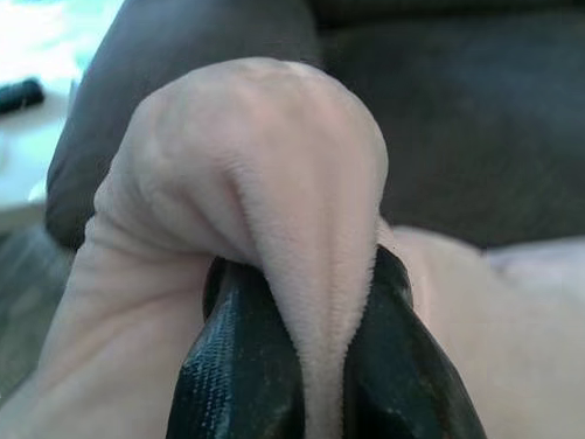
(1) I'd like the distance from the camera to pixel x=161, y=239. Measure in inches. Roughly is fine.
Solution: 4 in
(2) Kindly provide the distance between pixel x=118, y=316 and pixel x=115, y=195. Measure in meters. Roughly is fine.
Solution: 0.03 m
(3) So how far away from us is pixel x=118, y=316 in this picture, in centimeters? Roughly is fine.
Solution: 12 cm
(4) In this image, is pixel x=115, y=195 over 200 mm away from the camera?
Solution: no
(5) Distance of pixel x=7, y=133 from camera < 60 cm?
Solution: no
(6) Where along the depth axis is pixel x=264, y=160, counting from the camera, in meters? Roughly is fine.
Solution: 0.07 m
